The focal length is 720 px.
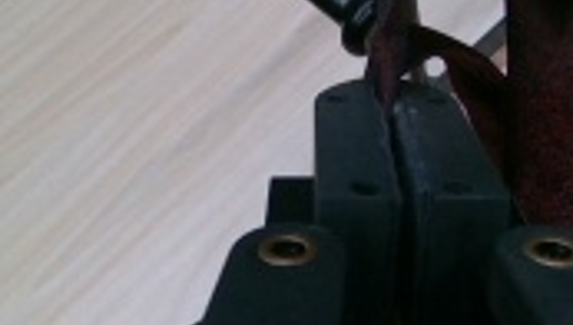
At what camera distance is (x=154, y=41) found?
1.288 feet

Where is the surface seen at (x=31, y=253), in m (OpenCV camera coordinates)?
(-0.123, 0.044, 0.358)

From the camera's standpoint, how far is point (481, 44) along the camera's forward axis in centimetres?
33.3

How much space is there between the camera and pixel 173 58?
0.384m

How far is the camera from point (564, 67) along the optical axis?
12.4 cm

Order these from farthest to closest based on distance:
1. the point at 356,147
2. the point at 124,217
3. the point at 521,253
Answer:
the point at 124,217, the point at 356,147, the point at 521,253

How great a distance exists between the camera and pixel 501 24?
334mm

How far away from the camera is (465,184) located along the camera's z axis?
8.5cm

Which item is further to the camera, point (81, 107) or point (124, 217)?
point (81, 107)

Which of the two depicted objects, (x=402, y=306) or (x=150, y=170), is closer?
(x=402, y=306)

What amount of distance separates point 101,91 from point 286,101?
0.342ft

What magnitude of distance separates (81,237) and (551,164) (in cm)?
27.0

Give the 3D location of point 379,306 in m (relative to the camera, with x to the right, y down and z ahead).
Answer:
(0.011, 0.017, 0.086)

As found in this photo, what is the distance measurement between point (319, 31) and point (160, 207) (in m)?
0.118

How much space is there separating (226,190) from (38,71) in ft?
0.464

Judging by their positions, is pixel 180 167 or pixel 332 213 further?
pixel 180 167

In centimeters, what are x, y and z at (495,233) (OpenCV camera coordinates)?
(2.4, 0.8, 8.2)

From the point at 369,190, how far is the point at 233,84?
0.285m

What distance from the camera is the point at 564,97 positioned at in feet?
0.414

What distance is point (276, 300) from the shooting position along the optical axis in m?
0.069

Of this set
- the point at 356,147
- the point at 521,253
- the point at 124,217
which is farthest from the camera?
the point at 124,217

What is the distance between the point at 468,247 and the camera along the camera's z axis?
83mm

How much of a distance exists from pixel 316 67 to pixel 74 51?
0.463ft
